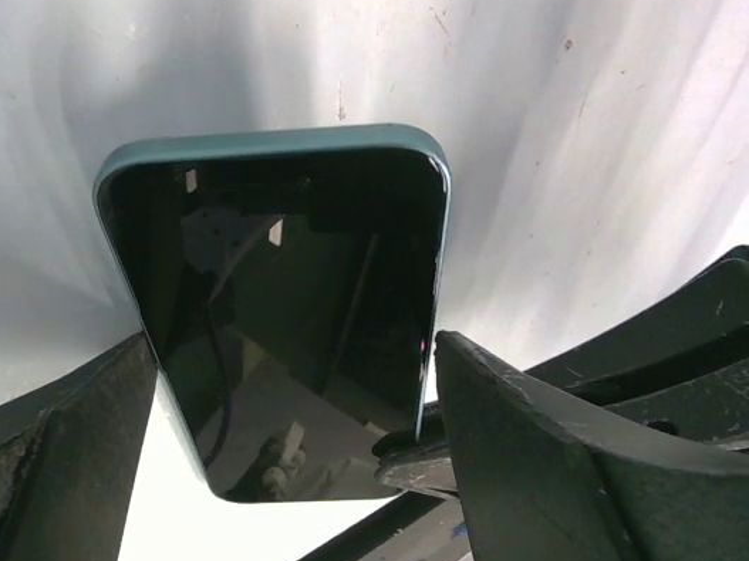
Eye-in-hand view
Looking at the picture, what's the actual width of the phone located at (279, 303)? Don't guess: give "n/a" if it isn't shown.
Answer: 72 mm
